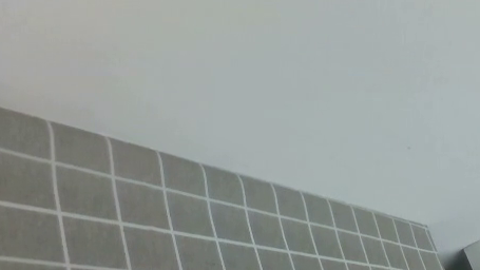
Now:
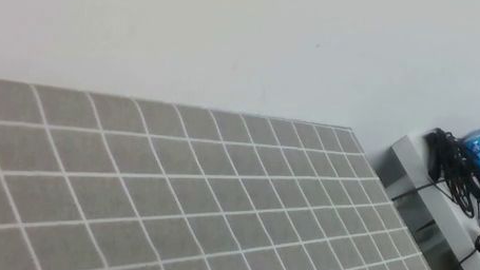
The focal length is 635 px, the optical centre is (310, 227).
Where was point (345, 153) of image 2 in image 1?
[419, 249]
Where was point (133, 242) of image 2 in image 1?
out of view
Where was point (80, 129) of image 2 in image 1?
[191, 195]
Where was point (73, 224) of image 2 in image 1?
out of view
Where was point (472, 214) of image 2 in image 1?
out of view
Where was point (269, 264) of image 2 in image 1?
out of view
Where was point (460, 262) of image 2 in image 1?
out of view
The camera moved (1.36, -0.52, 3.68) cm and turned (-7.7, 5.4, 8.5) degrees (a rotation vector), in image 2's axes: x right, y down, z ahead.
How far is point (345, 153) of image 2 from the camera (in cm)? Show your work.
Match in image 1: (419, 249)
Lens distortion: small
With the camera's turn undone = (419, 249) rotated by (7.7, -5.4, -8.5) degrees = (354, 152)
Shift in x = 354 - 345 = 9 px, too small to triangulate
Estimated depth ≈ 76.9 cm
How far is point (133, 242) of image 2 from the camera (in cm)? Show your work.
Match in image 1: out of view, so can't triangulate
Estimated depth ≈ 45.5 cm
